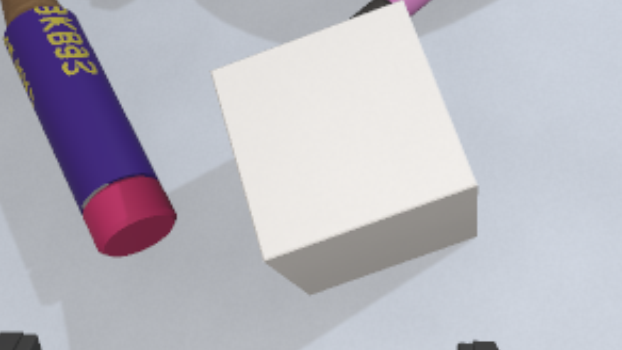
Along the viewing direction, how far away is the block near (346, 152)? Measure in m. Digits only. 0.115
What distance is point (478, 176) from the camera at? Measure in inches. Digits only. 5.7
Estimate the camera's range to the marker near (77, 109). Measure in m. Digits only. 0.149
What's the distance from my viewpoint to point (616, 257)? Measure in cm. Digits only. 13.4
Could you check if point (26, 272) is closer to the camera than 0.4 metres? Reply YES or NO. YES
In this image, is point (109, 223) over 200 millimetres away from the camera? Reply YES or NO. NO
